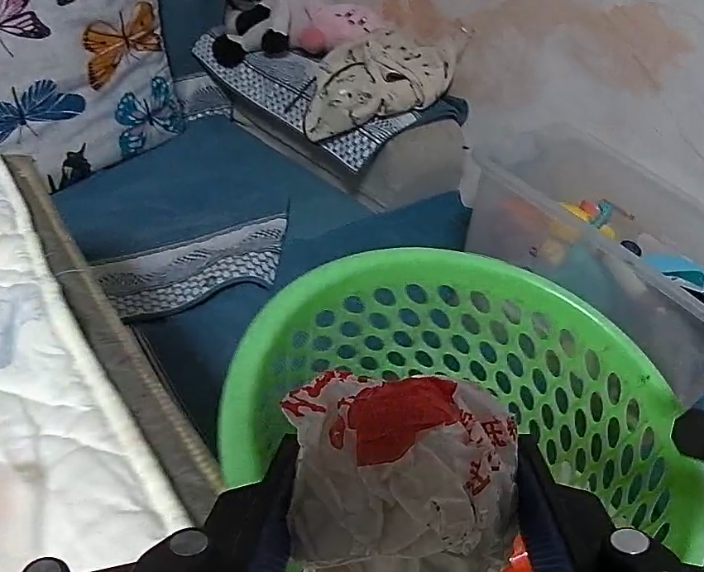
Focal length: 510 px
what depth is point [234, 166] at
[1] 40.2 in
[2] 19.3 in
[1] 40.2 in
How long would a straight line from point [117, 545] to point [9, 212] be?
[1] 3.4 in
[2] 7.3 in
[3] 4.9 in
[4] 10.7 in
[4] 10.7 in
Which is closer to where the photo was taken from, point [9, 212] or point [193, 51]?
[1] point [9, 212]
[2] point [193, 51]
[1] point [9, 212]
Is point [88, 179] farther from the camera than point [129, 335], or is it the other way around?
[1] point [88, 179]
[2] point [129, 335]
[1] point [88, 179]
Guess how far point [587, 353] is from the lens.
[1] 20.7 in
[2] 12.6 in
[2] 12.6 in
